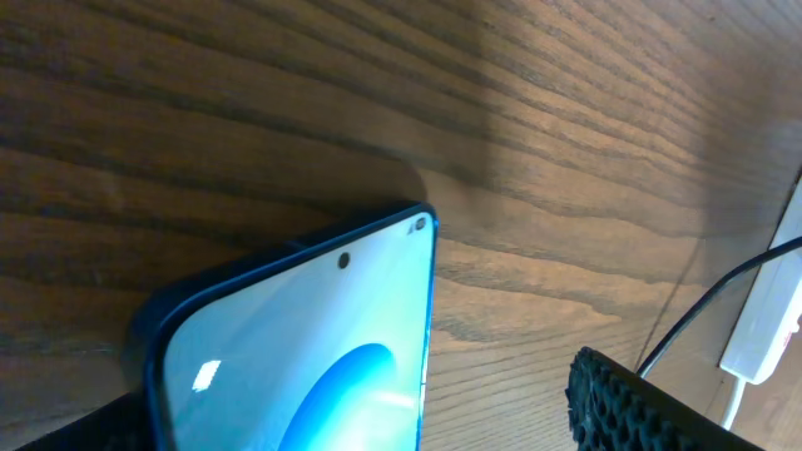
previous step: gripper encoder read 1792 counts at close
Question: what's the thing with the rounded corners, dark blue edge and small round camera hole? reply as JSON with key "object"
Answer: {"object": "smartphone"}

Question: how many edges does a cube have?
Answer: 12 edges

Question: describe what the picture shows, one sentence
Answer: A smartphone with a lit pale blue screen is on a brown wood-grain surface, with a black textured gripper finger at the lower right and a black cable and a long white object near the right edge.

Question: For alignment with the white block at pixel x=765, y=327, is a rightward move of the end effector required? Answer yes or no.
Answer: Yes

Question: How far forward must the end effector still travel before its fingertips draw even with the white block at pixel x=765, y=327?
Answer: 0.175 m

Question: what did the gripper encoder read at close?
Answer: The gripper encoder read 1792 counts at close.

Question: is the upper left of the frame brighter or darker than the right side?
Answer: darker, it's in shadow

